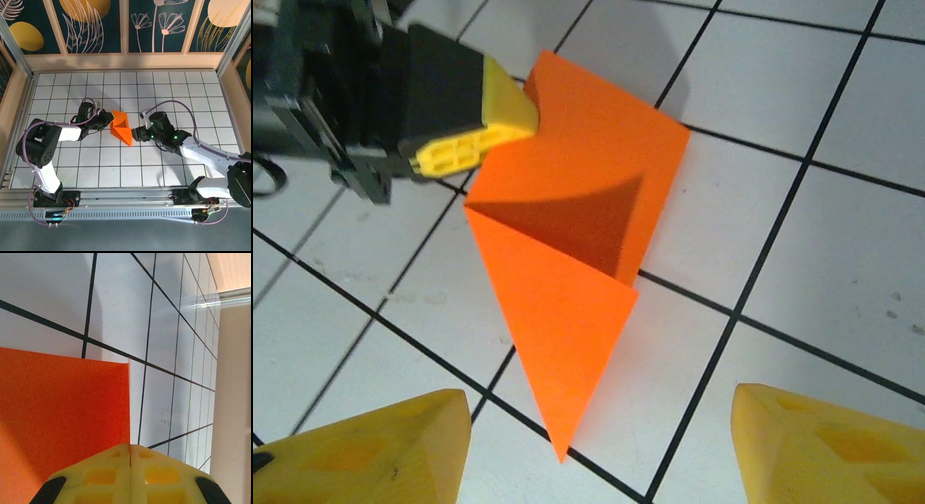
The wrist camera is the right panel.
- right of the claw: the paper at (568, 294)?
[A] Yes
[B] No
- [B] No
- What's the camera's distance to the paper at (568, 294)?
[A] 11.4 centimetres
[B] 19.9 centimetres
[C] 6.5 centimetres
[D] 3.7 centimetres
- [B] 19.9 centimetres
